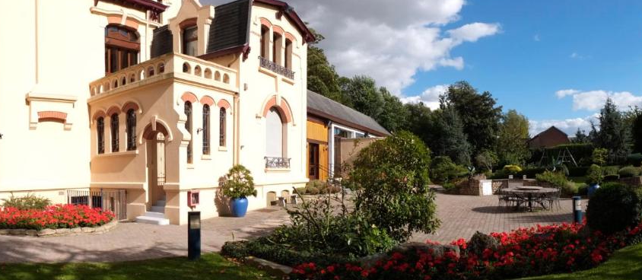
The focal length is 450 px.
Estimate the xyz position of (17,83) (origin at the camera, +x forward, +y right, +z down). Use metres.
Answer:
(14.31, -9.88, -1.84)

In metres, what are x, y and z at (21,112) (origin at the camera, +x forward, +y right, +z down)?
(14.31, -9.74, -0.90)

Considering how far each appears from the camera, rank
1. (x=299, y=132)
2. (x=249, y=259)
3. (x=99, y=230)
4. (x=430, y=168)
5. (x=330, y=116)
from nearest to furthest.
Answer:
(x=249, y=259) → (x=99, y=230) → (x=299, y=132) → (x=330, y=116) → (x=430, y=168)

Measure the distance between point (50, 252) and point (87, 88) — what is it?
875 centimetres

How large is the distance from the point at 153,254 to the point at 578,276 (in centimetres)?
715

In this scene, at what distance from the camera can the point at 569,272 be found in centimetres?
637

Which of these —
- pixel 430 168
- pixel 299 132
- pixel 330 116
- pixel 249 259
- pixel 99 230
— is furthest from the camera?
pixel 430 168

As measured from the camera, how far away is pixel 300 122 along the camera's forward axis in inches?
727

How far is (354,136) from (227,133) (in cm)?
1436

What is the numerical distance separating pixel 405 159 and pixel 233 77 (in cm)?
818

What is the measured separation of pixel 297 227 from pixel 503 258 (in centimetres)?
393

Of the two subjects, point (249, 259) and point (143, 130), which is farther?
point (143, 130)

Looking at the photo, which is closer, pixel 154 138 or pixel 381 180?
pixel 381 180

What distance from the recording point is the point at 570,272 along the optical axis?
6.35 meters

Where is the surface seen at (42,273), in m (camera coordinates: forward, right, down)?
(6.79, -4.29, 2.06)

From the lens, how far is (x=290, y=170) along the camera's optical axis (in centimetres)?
1790

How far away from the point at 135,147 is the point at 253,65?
4833 millimetres

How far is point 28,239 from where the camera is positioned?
33.2ft

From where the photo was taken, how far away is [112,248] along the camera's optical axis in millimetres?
9150

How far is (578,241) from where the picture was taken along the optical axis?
282 inches

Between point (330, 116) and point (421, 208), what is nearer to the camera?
point (421, 208)

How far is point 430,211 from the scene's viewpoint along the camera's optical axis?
8.49m

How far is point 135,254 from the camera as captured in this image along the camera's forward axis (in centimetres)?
857
